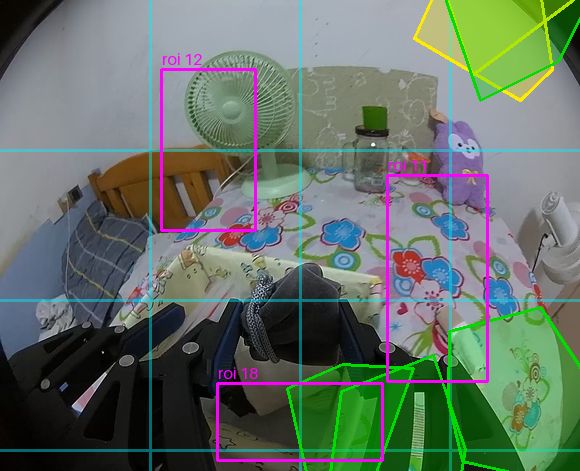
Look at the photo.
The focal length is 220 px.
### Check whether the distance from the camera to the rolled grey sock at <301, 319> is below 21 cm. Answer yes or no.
Yes.

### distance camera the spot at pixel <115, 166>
Around 73.2 cm.

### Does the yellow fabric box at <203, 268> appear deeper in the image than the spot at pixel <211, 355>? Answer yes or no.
Yes.

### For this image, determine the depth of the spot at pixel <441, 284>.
Around 25.4 cm.

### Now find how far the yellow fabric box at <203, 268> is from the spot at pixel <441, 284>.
Around 30.8 cm.

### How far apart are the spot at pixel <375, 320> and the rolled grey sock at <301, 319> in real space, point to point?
Around 6.6 cm.

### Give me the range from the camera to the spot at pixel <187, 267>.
Around 22.1 cm.

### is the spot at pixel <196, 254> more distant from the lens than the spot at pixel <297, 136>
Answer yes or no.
No.

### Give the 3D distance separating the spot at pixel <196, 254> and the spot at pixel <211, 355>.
Around 16.9 cm.

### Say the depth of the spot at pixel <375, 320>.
Around 13.9 cm.

